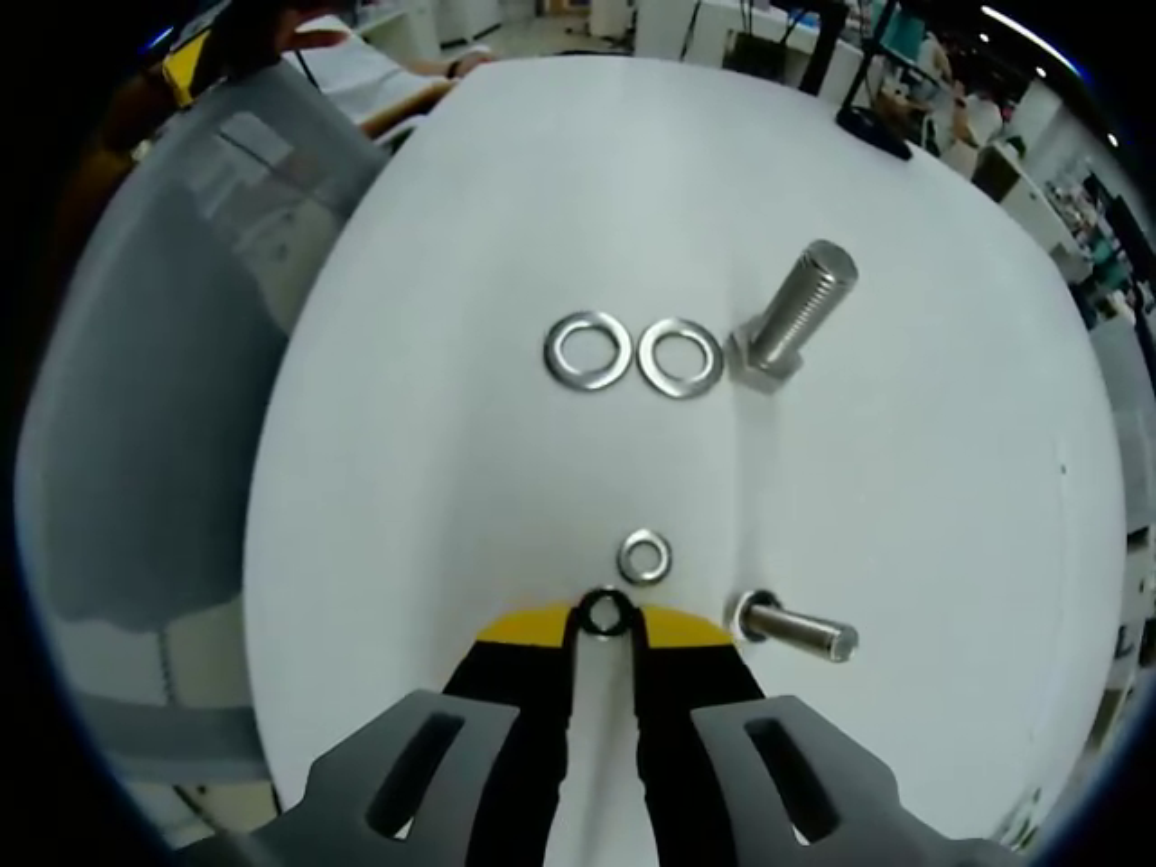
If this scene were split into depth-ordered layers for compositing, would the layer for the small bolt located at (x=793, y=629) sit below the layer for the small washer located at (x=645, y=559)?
No
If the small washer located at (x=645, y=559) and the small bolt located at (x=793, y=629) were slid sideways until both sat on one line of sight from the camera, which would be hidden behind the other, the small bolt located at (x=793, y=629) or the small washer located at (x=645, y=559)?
The small washer
